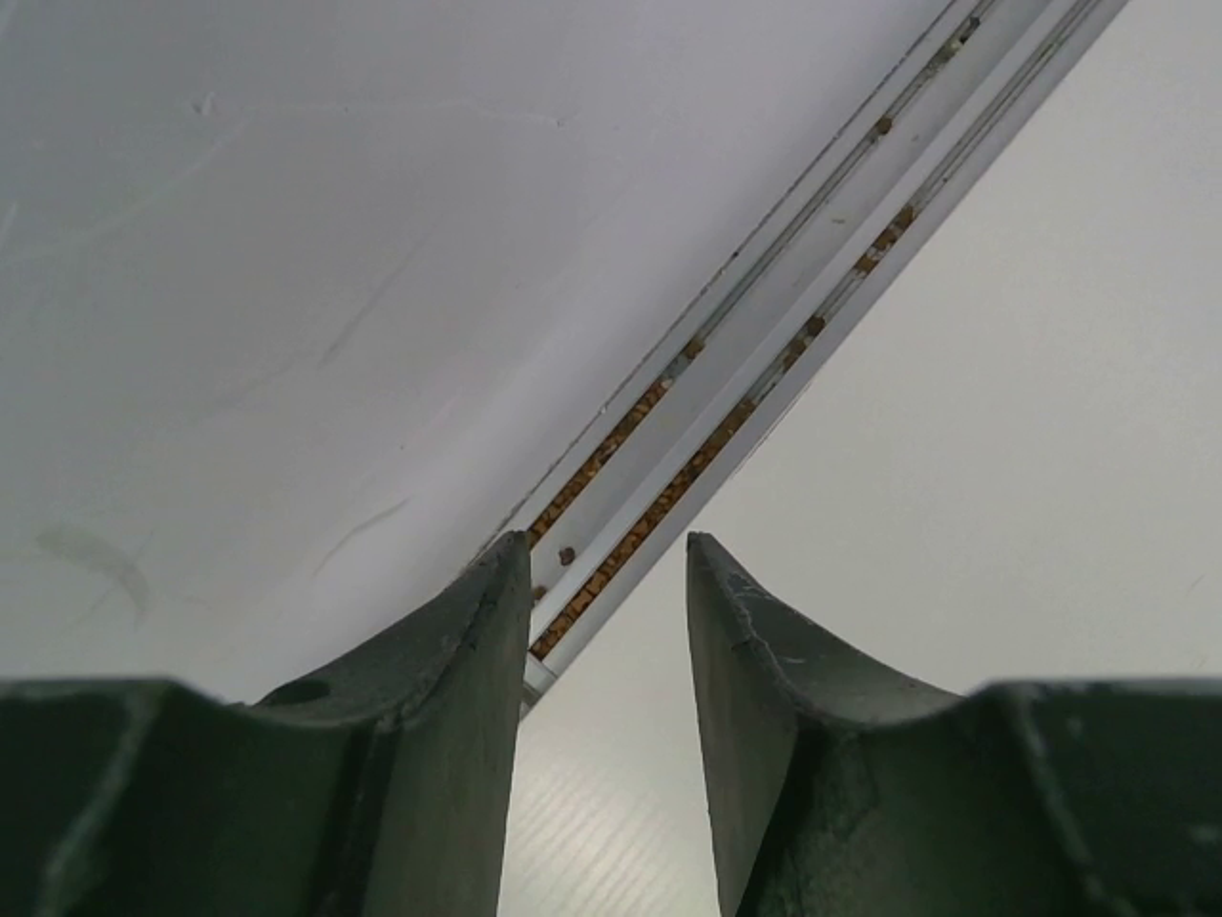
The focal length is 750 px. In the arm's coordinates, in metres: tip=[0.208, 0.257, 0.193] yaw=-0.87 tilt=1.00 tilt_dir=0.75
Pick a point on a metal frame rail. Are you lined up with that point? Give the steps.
Metal frame rail: at (762, 362)
Where the gripper would land, going straight down: (639, 553)
Offset right in the image: about 0.059 m
Offset up in the image: about 0.090 m
Image right, in the arm's axes = (cos(yaw), sin(yaw)) = (cos(-0.87), sin(-0.87)) = (0.645, -0.764)
Image up, in the arm's axes = (-sin(yaw), cos(yaw)) = (0.764, 0.645)
Move = offset right * image right + offset up * image up = 0.059 * (0.645, -0.764) + 0.090 * (0.764, 0.645) = (0.107, 0.013) m
Goal = tip + move = (0.208, 0.257) + (0.107, 0.013) = (0.315, 0.270) m
Distance to move = sqrt(0.107^2 + 0.013^2) = 0.108 m
Lined up (within 0.02 m)? 0.108 >= 0.02, so no
